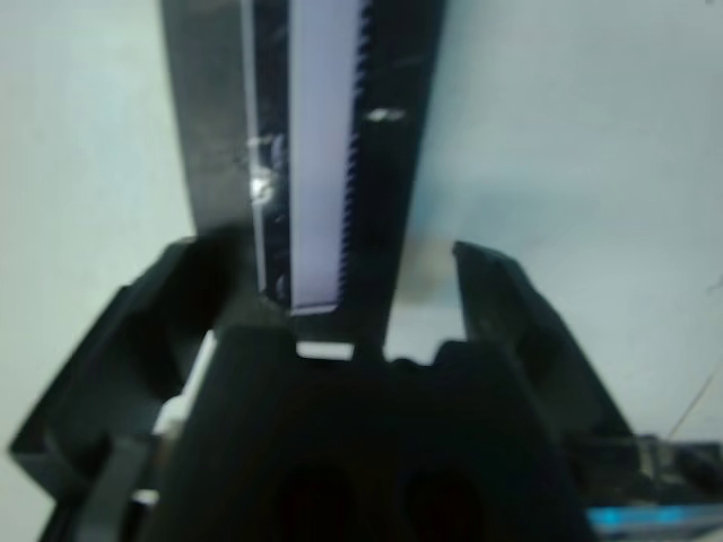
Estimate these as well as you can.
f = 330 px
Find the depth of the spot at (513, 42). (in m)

Estimated at 0.108 m.

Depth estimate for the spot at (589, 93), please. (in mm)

Estimated at 114 mm.

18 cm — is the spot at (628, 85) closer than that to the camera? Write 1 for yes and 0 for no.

1

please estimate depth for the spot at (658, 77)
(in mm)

113 mm from the camera.

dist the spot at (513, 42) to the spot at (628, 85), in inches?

Around 1.8 in.

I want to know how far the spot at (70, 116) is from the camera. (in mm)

111 mm from the camera.

